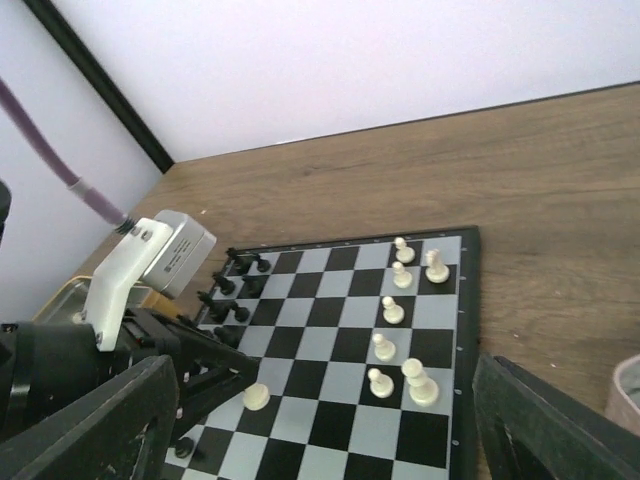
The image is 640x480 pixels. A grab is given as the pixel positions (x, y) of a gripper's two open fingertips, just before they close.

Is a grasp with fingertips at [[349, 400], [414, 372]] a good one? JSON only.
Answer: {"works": false, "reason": "blocked"}

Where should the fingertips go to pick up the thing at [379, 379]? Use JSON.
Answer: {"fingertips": [[375, 365], [386, 408]]}

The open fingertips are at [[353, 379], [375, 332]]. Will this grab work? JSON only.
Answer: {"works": false, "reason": "slips"}

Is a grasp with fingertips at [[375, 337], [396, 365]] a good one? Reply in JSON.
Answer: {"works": true}

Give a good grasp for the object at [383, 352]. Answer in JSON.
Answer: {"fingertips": [[370, 339], [401, 362]]}

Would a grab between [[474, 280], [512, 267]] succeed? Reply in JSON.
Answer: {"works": false, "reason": "misses"}

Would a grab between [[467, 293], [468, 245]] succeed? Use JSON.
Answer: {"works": false, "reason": "misses"}

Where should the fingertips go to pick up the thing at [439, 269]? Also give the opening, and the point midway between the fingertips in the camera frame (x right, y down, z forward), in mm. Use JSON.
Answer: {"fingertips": [[419, 277], [454, 265]], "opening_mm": 30, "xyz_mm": [98, 26, 321]}

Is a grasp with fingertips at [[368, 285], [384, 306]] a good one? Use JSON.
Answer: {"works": false, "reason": "misses"}

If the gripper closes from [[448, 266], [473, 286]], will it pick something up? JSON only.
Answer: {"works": false, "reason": "misses"}

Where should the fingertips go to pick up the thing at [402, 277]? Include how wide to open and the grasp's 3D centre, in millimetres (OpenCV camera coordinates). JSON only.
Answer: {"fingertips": [[395, 293], [409, 261]], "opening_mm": 36, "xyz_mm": [72, 32, 334]}

